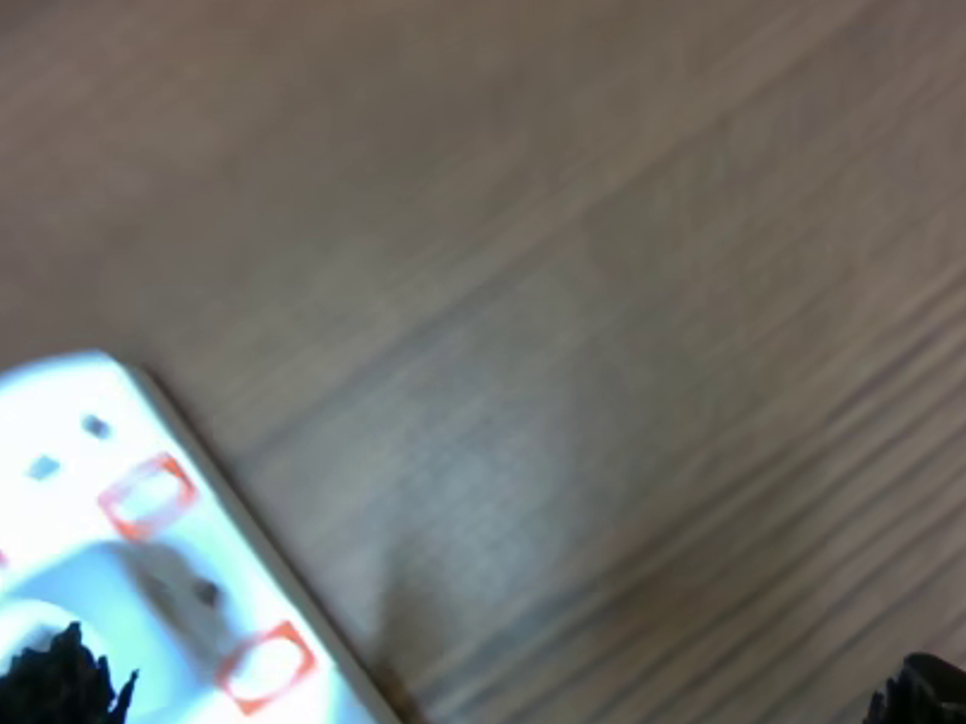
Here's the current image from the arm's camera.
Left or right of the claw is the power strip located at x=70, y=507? left
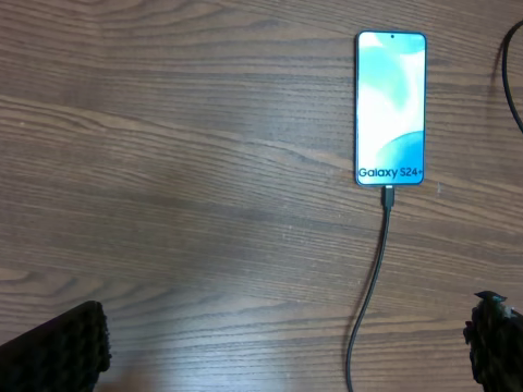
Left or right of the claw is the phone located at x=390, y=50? right
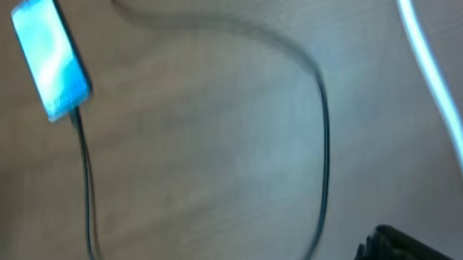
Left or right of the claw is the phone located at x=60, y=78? left
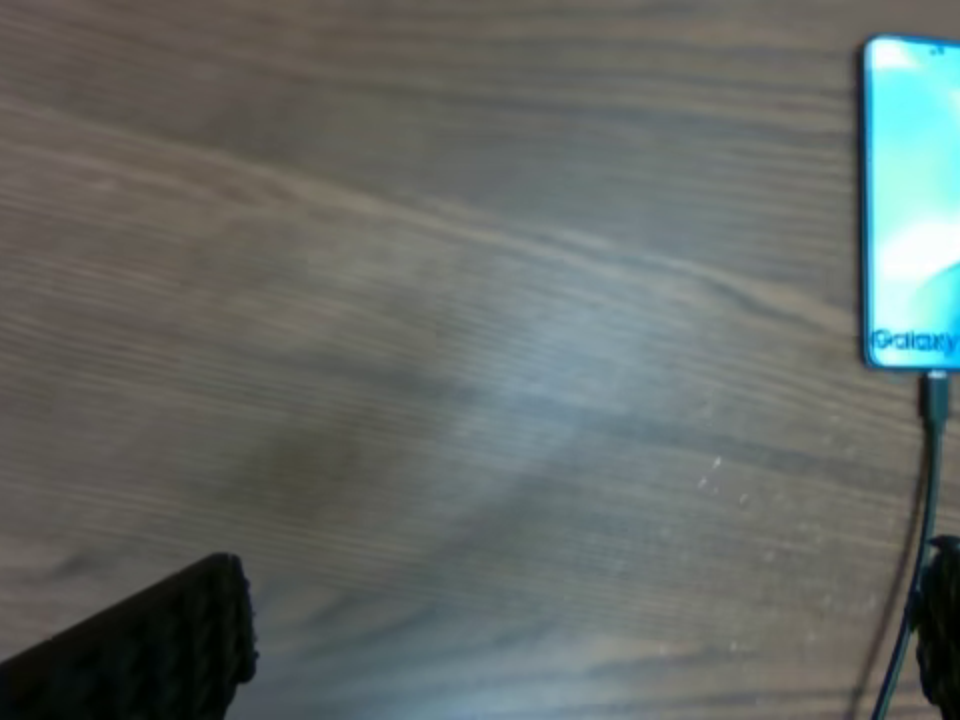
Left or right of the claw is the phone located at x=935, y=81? right
